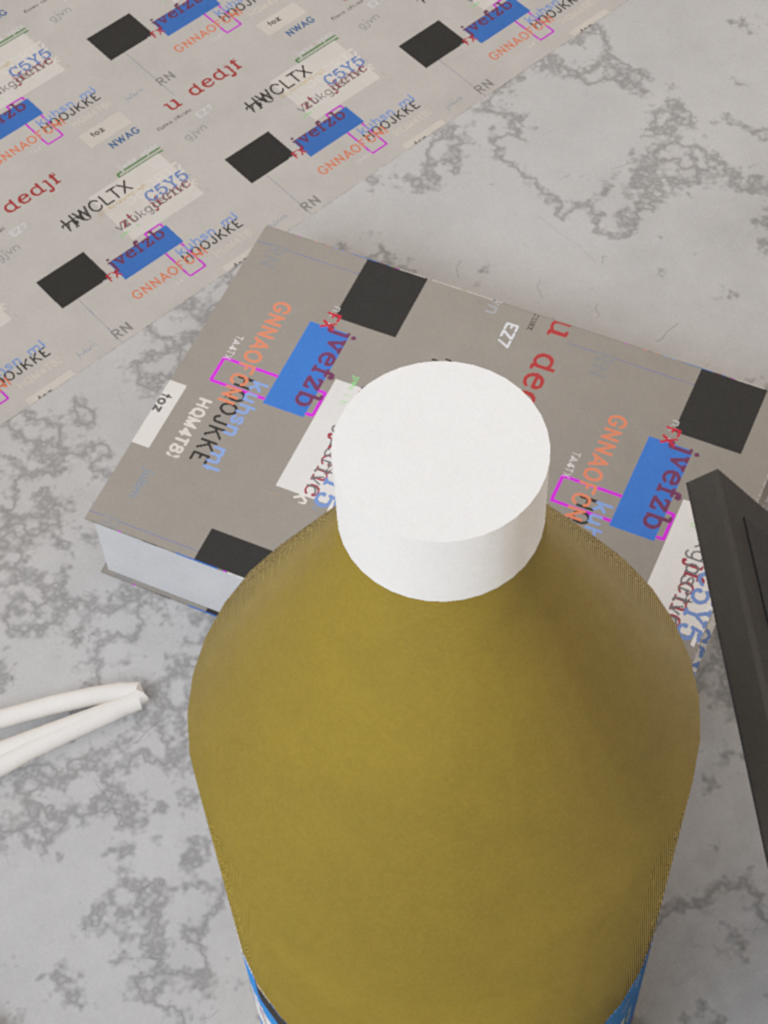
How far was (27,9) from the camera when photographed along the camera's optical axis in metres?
1.874

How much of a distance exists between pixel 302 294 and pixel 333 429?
5.6 centimetres

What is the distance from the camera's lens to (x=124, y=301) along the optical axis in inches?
65.90

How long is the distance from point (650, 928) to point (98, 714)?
26.3 centimetres

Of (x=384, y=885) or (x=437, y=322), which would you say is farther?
(x=437, y=322)

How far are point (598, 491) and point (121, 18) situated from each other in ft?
4.592

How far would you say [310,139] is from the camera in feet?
5.808

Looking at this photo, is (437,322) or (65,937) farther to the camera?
(437,322)

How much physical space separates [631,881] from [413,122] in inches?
60.13

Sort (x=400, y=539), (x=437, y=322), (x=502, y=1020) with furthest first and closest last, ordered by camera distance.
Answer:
(x=437, y=322) > (x=502, y=1020) > (x=400, y=539)

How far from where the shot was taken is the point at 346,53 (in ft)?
6.000

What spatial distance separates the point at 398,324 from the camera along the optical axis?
2.049ft

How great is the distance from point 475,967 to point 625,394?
1.058 ft

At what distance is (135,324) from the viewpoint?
1.660 metres

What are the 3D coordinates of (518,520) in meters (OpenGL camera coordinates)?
(0.018, -0.001, -0.257)

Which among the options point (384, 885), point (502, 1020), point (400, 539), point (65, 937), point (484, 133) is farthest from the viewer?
point (484, 133)

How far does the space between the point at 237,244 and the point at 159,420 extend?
3.673 ft

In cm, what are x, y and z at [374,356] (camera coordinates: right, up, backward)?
(-0.3, 5.0, -61.8)

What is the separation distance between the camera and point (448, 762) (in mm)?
286

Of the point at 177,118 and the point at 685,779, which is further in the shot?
the point at 177,118

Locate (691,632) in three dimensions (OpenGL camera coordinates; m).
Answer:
(0.090, -0.035, -0.560)

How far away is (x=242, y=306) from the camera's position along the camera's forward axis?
0.631m

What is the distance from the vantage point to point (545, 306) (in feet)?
2.195
